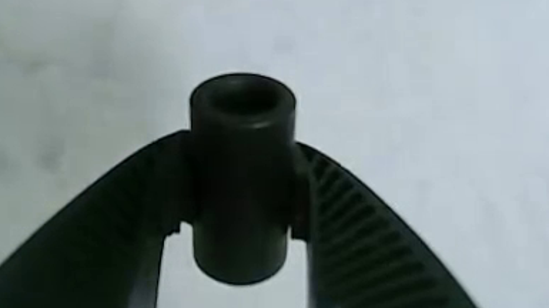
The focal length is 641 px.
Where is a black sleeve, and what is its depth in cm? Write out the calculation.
Pixel: (242, 200)
Edges: (243, 284), (246, 73)
Size in the image = √((246 - 243)² + (284 - 73)²) = 211 px
True size ≈ 4.4 cm
Distance = focal length · true size / size in the image = 641 · 4.4 / 211 = 13.4 cm
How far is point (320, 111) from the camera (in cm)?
19.7
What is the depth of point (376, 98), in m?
0.198
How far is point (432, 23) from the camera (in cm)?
20.3
